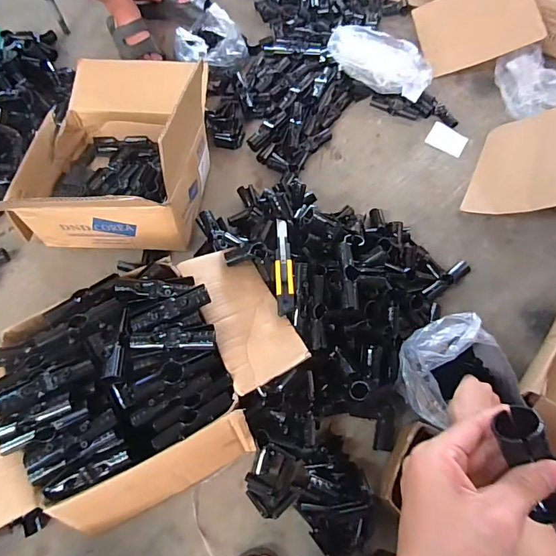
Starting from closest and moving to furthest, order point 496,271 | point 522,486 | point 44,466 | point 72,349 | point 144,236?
1. point 522,486
2. point 44,466
3. point 72,349
4. point 144,236
5. point 496,271

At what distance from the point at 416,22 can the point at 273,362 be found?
1186 millimetres

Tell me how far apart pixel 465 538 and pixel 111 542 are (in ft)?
2.138

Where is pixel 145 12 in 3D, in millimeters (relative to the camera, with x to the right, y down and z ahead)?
(-401, -806, 1203)

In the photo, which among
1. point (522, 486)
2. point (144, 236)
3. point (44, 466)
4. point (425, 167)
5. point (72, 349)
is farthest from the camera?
point (425, 167)

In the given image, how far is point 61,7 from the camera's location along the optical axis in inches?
44.13

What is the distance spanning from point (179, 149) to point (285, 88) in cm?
46.8

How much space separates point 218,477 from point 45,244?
0.607m

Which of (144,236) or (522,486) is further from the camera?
(144,236)

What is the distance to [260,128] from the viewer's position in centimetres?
100.5

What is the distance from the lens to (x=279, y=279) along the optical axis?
736 millimetres

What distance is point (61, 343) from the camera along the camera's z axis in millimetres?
644

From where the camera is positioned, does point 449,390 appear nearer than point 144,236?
Yes

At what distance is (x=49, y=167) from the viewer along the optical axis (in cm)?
87.6

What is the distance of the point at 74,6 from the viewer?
3.701ft

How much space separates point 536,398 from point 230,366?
516mm

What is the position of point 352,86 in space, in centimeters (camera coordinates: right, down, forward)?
(20.5, -52.7, 108.5)

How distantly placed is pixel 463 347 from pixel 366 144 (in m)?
0.605

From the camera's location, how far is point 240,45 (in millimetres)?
1119

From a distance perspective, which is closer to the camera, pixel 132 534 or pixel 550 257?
pixel 132 534

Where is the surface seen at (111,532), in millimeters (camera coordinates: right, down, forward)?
(-277, 424, 680)

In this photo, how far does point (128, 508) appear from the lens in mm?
671

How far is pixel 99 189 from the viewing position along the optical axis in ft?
2.844
